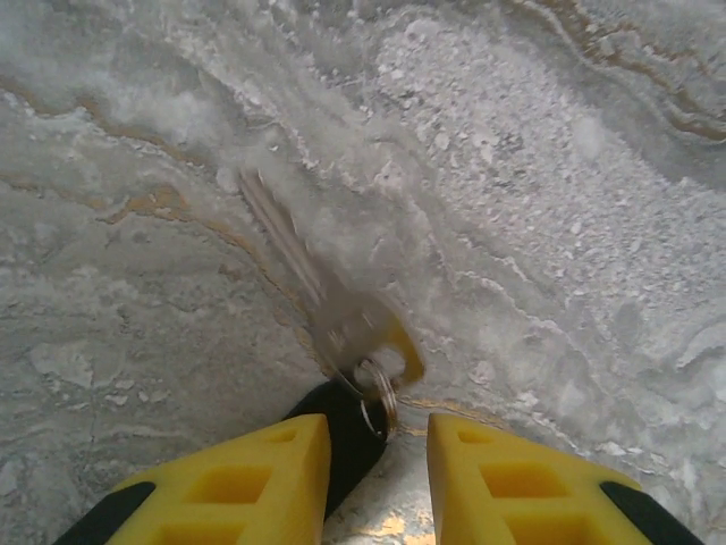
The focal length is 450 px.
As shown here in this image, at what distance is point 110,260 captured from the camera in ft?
0.274

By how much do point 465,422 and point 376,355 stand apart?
0.084ft

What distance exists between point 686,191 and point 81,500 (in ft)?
0.578

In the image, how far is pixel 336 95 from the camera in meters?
0.100

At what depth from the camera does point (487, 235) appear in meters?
0.112

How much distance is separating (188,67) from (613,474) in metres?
0.105

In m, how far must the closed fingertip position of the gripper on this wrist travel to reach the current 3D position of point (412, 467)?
0.017

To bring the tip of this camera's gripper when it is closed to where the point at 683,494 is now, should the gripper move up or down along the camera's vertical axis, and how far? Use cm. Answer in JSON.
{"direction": "down", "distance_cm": 3.1}

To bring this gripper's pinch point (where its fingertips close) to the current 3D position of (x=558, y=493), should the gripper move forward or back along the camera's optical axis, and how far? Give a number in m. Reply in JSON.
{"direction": "back", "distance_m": 0.029}

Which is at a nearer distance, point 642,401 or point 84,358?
point 84,358

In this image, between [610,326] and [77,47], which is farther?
[610,326]

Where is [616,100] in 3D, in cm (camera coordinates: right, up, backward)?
(7.3, 5.1, -13.0)

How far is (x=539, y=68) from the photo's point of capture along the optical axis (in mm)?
120

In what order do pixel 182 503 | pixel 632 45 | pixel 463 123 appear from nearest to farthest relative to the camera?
pixel 182 503, pixel 463 123, pixel 632 45

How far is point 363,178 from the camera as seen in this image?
4.00 inches

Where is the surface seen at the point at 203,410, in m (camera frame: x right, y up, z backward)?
(-0.033, -0.027, -0.088)

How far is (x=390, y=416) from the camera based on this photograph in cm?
10.0

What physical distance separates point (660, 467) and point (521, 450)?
88 mm

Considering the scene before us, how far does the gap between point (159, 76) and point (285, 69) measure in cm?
2.6

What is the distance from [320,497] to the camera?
0.284 feet

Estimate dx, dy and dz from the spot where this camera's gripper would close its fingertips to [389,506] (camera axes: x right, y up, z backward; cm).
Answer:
(0.3, -1.8, -0.7)

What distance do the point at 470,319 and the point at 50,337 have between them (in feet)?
0.288

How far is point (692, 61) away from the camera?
0.142m

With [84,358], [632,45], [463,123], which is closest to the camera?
[84,358]

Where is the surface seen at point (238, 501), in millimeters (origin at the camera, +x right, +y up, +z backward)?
(-21, -37, -73)

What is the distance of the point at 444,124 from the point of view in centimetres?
10.9
